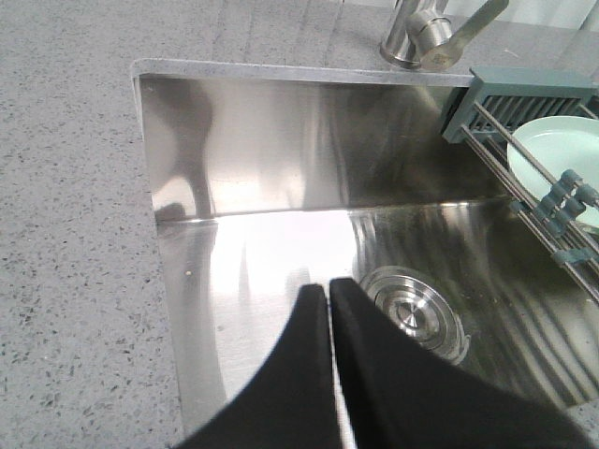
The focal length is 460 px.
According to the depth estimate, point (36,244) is 23 centimetres from the camera.
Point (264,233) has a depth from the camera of 55 centimetres.
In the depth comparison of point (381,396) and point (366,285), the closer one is point (381,396).
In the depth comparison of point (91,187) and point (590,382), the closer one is point (91,187).
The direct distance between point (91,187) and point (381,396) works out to 24 centimetres.
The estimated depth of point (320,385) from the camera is 7 centimetres.
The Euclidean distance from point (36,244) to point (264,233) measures 33 centimetres.
